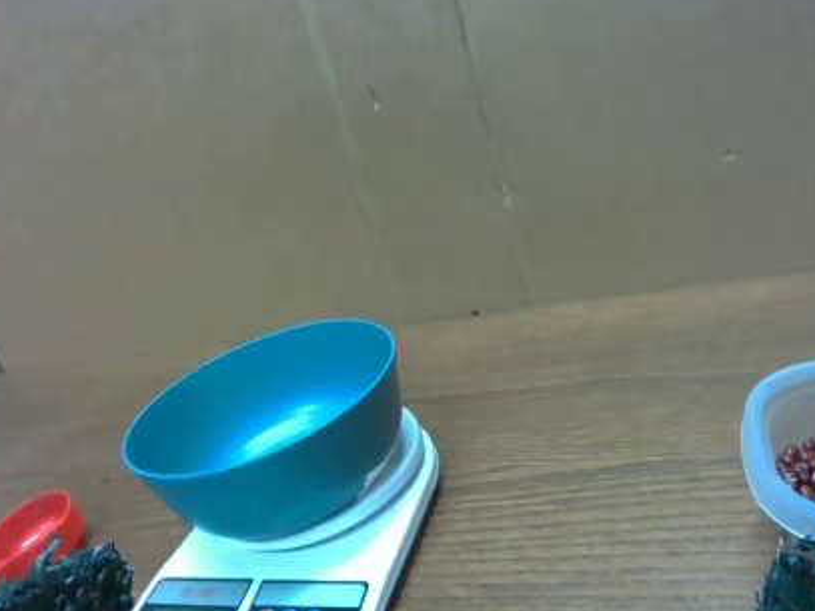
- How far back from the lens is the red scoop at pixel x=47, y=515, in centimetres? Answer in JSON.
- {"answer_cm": 49.0}
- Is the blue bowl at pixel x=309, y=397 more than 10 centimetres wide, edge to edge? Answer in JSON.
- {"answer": true}
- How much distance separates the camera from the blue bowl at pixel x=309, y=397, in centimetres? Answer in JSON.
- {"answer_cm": 46.7}
